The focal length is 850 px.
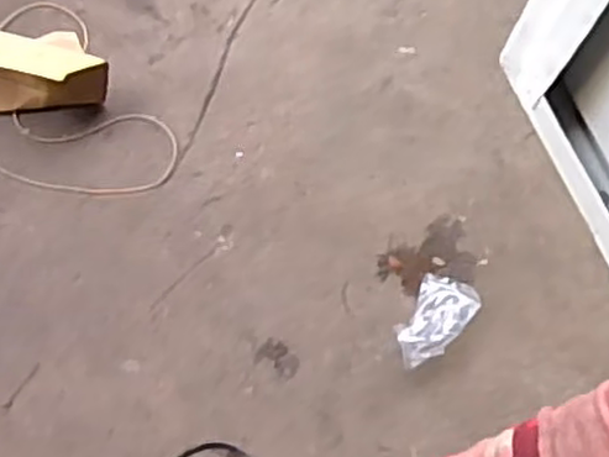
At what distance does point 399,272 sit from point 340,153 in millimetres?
237

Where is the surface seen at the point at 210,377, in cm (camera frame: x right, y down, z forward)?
(-15.4, 24.4, 139.1)

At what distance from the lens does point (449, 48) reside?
1.591 metres

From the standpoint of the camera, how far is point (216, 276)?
143.4 cm

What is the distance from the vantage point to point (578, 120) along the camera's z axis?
728mm

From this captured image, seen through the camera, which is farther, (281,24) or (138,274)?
(281,24)

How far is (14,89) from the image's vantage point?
1506 millimetres

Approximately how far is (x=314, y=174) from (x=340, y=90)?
0.172 m

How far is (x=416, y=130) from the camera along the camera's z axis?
154.7cm

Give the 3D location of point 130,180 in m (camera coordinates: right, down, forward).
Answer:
(-0.307, -0.084, 1.488)

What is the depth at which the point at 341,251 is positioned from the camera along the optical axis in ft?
4.766

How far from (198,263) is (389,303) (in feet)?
1.086

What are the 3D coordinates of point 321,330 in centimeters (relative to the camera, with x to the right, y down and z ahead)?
(2.9, 17.1, 142.7)

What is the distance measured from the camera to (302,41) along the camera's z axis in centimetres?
157.5

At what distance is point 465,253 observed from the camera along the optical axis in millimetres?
1458

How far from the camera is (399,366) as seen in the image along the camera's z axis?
4.654 feet

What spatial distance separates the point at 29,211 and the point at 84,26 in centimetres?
37.3

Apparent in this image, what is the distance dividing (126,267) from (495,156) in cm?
68.1

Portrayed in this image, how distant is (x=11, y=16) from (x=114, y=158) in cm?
34.7

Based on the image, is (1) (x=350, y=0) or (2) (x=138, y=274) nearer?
(2) (x=138, y=274)
